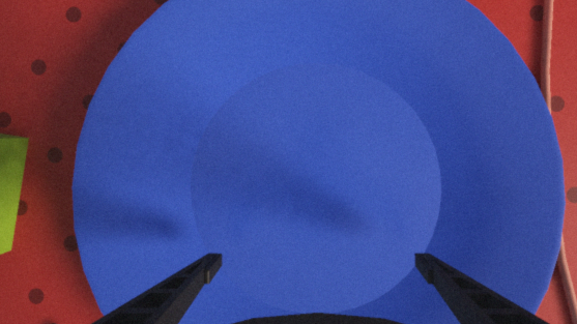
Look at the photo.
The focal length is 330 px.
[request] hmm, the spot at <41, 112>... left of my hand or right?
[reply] left
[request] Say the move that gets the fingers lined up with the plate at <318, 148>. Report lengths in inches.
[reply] 0.0in to the right, then 2.0in up
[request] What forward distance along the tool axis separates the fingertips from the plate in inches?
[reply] 0.7in
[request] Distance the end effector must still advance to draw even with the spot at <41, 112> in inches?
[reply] 0.9in
